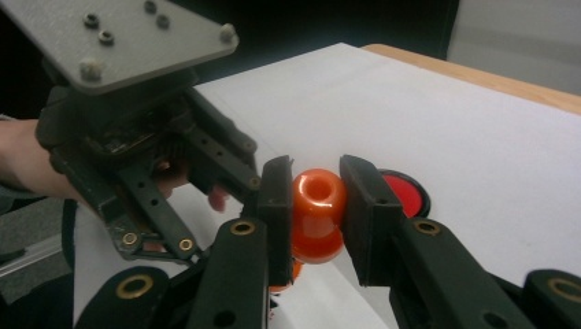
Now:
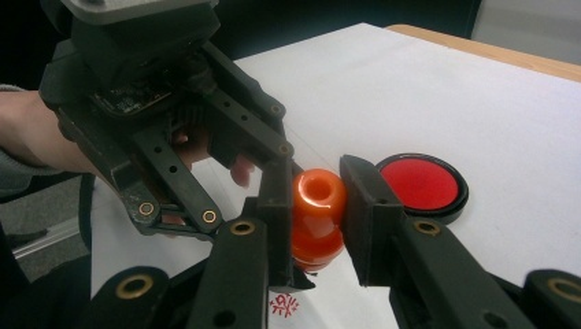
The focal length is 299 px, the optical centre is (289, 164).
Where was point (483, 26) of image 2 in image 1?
[457, 44]
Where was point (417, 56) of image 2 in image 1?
[390, 76]
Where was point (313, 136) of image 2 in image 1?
[290, 153]
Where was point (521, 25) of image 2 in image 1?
[492, 43]
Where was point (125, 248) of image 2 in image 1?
[108, 266]
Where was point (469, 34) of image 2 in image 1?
[444, 53]
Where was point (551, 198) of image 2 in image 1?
[504, 208]
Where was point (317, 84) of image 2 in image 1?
[296, 103]
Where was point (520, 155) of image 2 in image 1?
[478, 169]
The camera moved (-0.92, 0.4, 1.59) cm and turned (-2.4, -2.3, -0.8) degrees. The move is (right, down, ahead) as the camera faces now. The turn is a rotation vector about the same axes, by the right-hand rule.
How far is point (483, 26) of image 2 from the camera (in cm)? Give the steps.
Same point in image 1: (457, 44)
Lens distortion: small
With the camera's turn undone = (457, 44) rotated by (2.4, 2.3, 0.8) degrees = (478, 29)
Parallax in x = 478 - 483 = -5 px, too small to triangulate
Depth: about 146.6 cm
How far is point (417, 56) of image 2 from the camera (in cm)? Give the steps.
Same point in image 1: (390, 76)
Lens distortion: small
With the camera's turn undone = (390, 76) rotated by (2.4, 2.3, 0.8) degrees = (406, 62)
Parallax in x = 406 - 417 = -11 px
Pixels from centre = 406 - 289 = 117 px
Depth = (focal length * move right - pixels from centre * move ahead) / parallax = (299 * (-0.92) - 117 * 1.59) / (-11) = (-275.08 - 186.03) / (-11) = -461.11 / (-11) = 41.9 cm
